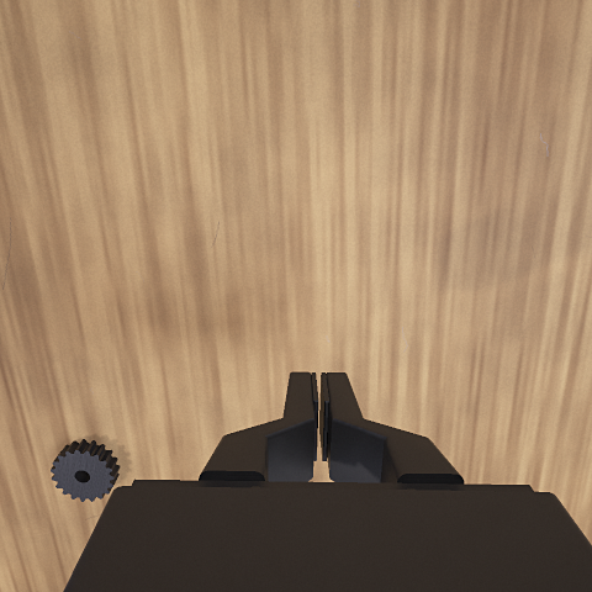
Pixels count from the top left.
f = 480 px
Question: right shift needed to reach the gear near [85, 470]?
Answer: no

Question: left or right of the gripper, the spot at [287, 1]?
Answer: left

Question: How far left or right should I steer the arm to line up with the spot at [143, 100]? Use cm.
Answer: left by 6.8 centimetres

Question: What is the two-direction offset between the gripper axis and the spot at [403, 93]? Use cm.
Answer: right by 3.5 centimetres; up by 10.1 centimetres

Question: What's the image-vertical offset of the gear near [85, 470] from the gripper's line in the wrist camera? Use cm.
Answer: down by 7.3 centimetres

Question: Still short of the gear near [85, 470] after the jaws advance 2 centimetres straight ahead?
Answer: yes

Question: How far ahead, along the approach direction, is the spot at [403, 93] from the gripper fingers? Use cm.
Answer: approximately 6.0 centimetres

